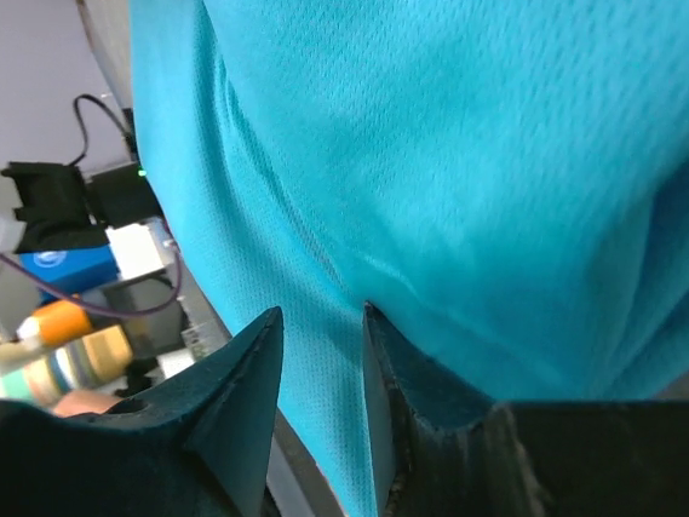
Between the surface at 597,247 and the surface at 245,246, what's closest to the camera? Answer in a sentence.
That would be the surface at 597,247.
What's the 3D distance the surface at 563,245 to the surface at 245,246? Answer in a sentence.
It's about 12.5 cm.
Which sits further from the lens, the surface at 375,265 or the surface at 563,245? Tell me briefly.
Probably the surface at 375,265.
